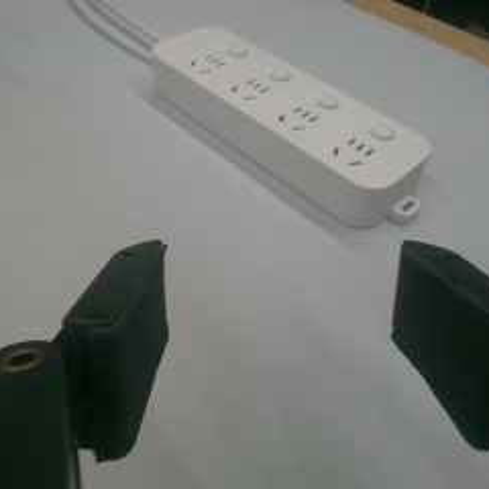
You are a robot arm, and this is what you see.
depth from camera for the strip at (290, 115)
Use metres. 0.267 metres
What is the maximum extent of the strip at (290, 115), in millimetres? 200 millimetres
